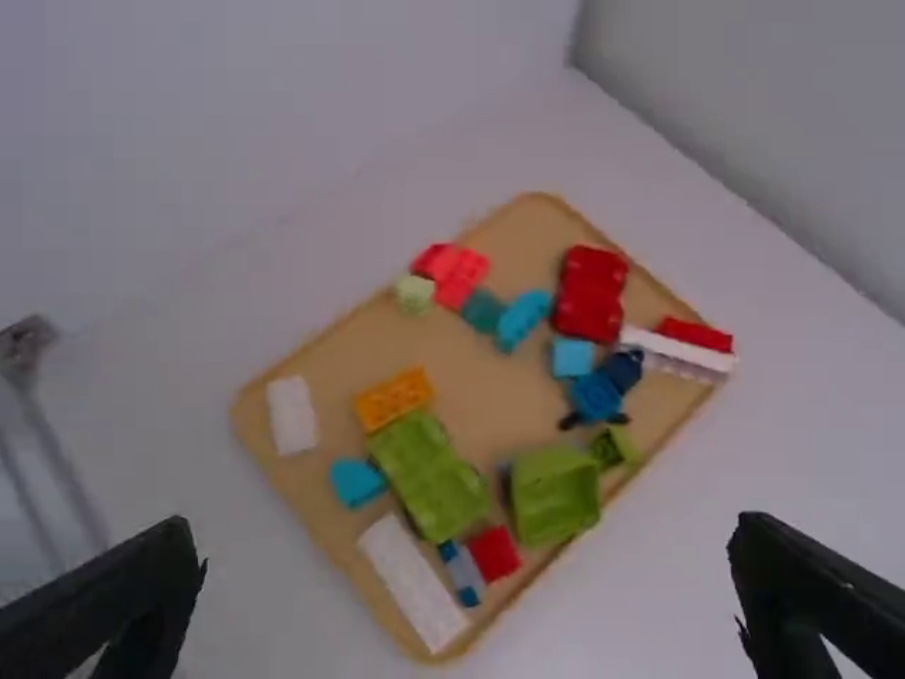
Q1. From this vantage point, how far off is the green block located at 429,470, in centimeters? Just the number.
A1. 42.0

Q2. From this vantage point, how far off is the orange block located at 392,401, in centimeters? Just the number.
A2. 44.3

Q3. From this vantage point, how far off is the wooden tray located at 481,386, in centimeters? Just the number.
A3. 47.8

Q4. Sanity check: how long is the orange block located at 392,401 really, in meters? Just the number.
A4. 0.063

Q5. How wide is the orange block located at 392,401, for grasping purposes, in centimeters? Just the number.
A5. 3.2

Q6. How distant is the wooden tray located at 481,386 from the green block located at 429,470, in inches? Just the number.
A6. 3.7

